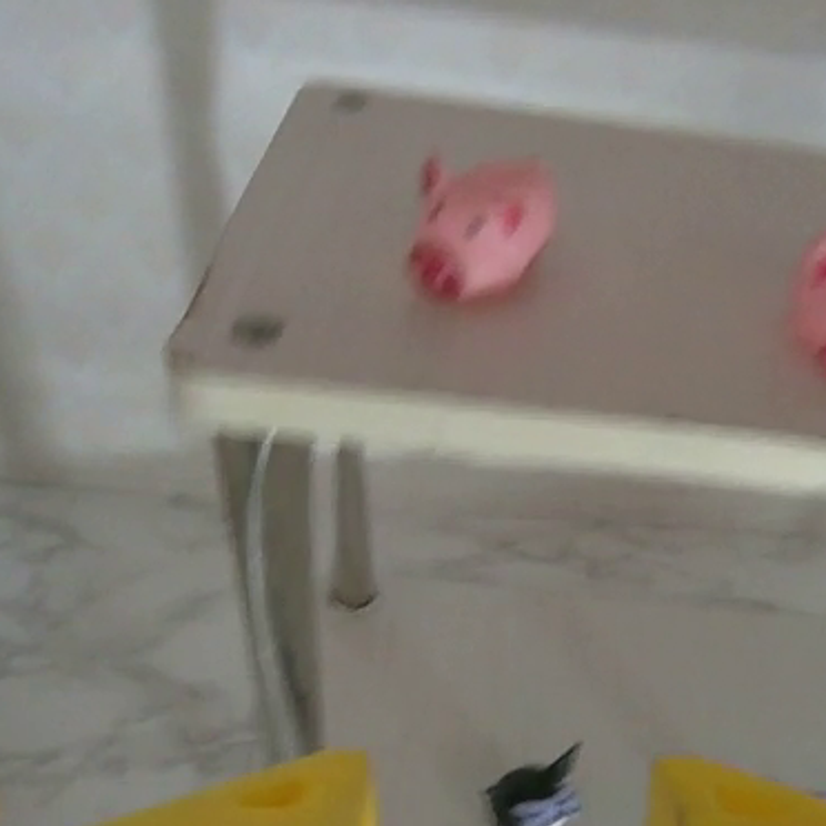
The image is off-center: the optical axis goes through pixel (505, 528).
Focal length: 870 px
Question: Give the position of the pink pig toy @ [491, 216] in the camera frame (x right, y down, z forward), in centimetres.
Answer: (-0.3, -7.9, 21.9)

